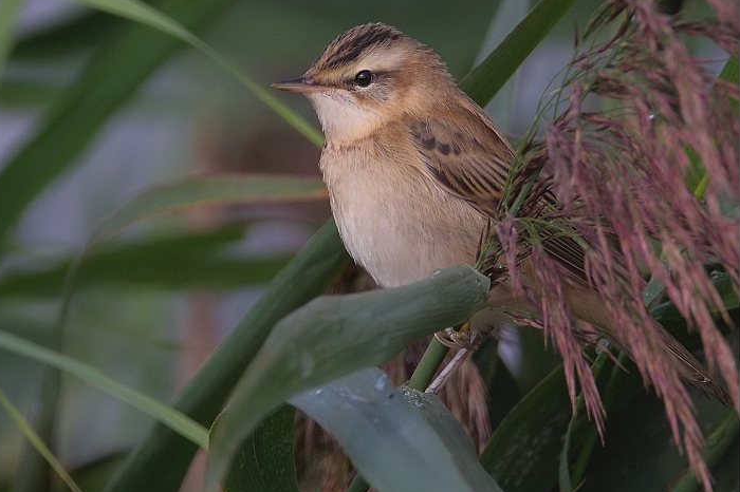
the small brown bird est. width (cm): 4.8
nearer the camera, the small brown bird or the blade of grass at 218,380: blade of grass
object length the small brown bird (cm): 13.0
